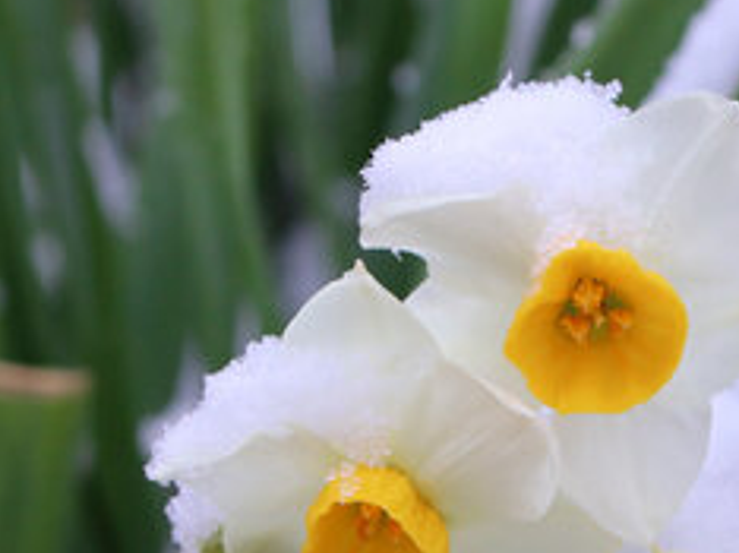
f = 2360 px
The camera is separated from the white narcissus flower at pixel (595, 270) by 188 millimetres.
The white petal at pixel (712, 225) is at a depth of 195 millimetres.
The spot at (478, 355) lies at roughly 197 millimetres from the camera.
